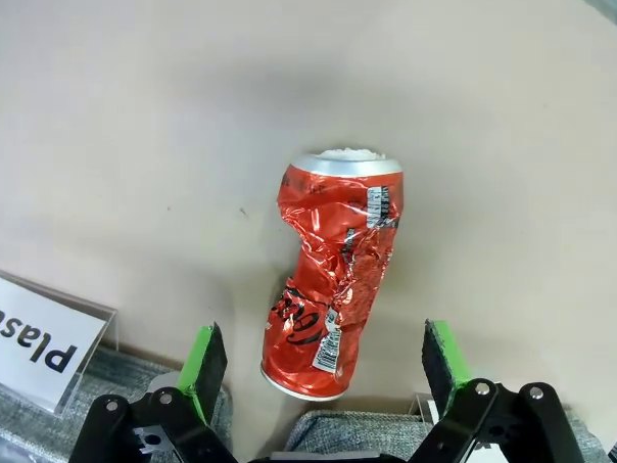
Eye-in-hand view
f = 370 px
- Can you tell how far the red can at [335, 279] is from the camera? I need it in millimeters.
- Approx. 171 mm
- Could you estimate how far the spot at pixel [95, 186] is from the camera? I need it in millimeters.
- Approx. 197 mm
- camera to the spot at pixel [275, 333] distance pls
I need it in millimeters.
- Approx. 191 mm
